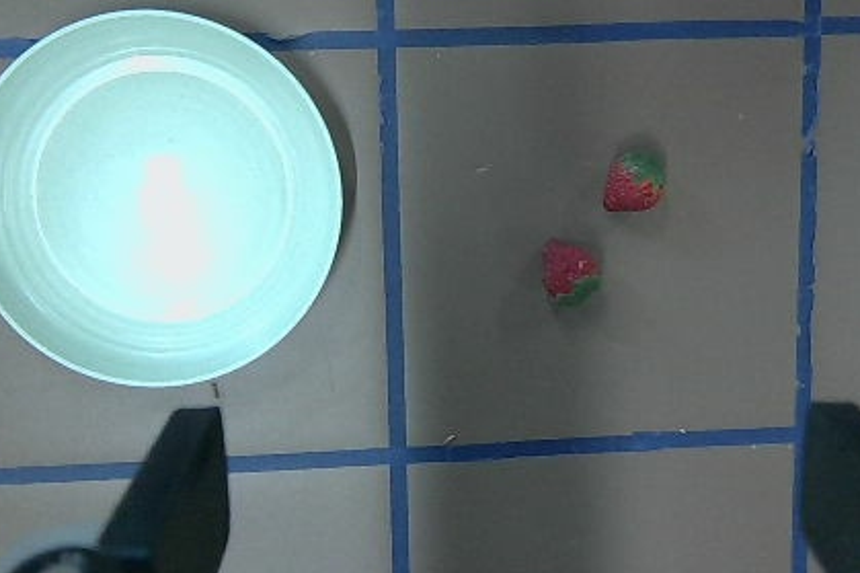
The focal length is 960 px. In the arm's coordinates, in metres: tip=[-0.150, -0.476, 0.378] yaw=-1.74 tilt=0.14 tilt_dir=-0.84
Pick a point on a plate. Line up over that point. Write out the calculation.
Plate: pixel (150, 196)
Where the gripper would land: (421, 196)
Offset right in the picture ≈ -0.146 m
Offset up in the picture ≈ 0.005 m
Picture right, in the arm's axes = (cos(yaw), sin(yaw)) = (cos(-1.74), sin(-1.74)) = (-0.168, -0.986)
Picture up, in the arm's axes = (-sin(yaw), cos(yaw)) = (0.986, -0.168)
Move = offset right × picture right + offset up × picture up = -0.146 × (-0.168, -0.986) + 0.005 × (0.986, -0.168) = (0.029, 0.143) m
Goal = tip + move = (-0.150, -0.476) + (0.029, 0.143) = (-0.121, -0.333) m
Distance to move = √(0.029² + 0.143²) = 0.146 m
Already lined up (within 0.02 m)? 0.146 ≥ 0.02, so no
